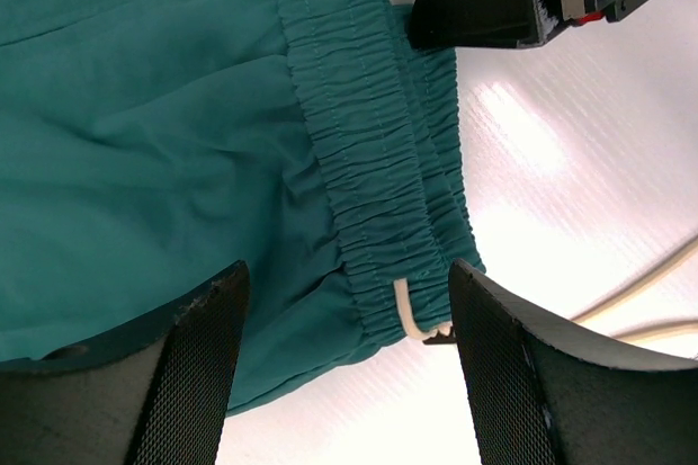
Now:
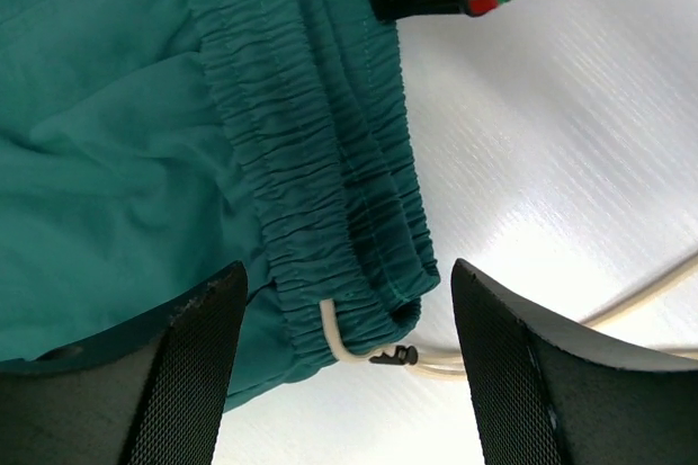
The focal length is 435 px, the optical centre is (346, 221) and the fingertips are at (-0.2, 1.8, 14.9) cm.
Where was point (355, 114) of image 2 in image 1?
[419, 119]
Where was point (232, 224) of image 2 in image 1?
[296, 215]
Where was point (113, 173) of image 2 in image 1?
[173, 167]
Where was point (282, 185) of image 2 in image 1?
[359, 176]
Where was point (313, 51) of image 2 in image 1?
[397, 59]
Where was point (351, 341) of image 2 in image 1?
[421, 318]
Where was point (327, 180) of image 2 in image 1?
[406, 172]
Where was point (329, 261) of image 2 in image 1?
[408, 243]
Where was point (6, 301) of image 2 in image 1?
[43, 294]
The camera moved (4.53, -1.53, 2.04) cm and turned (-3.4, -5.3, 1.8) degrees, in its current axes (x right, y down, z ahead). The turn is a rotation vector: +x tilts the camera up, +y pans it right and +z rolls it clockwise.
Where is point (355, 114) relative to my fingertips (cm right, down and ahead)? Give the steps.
Match in image 1: (419, 119)
Lens distortion: small
With the camera's turn undone = (419, 119) rotated by (3.4, 5.3, -1.8) degrees = (459, 86)
Disparity in x = 459 - 355 = 104 px
Pixels from centre = 459 - 346 = 113 px
Depth = (focal length · move right - pixels from centre · move ahead) / disparity = (435 · 4.53 - 113 · 2.04) / 104 = (1970.55 - 230.52) / 104 = 1740.03 / 104 = 16.7 cm
Right of the camera = (x - centre x) · depth / focal length = (355 - 346) · 16.7 / 435 = 0.3 cm
Down from the camera = (y - centre y) · depth / focal length = (114 - 221) · 16.7 / 435 = -4.1 cm
Offset = (right, down, depth) - fingertips = (0.3, -4.1, 16.7) - (-0.2, 1.8, 14.9) = (0.5, -5.9, 1.8) cm
If I closed now, would that point be between the fingertips? no
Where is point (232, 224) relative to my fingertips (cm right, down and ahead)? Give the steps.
Match in image 1: (296, 215)
Lens distortion: small
With the camera's turn undone = (296, 215) rotated by (3.4, 5.3, -1.8) degrees = (336, 190)
Disparity in x = 336 - 232 = 104 px
Pixels from centre = 336 - 346 = -10 px
Depth = (focal length · move right - pixels from centre · move ahead) / disparity = (435 · 4.53 - (-10) · 2.04) / 104 = (1970.55 - (-20.4)) / 104 = 1990.95 / 104 = 19.1 cm
Right of the camera = (x - centre x) · depth / focal length = (232 - 346) · 19.1 / 435 = -5.0 cm
Down from the camera = (y - centre y) · depth / focal length = (224 - 221) · 19.1 / 435 = 0.1 cm
Offset = (right, down, depth) - fingertips = (-5.0, 0.1, 19.1) - (-0.2, 1.8, 14.9) = (-4.8, -1.7, 4.2) cm
If I closed now, would that point be between the fingertips? no
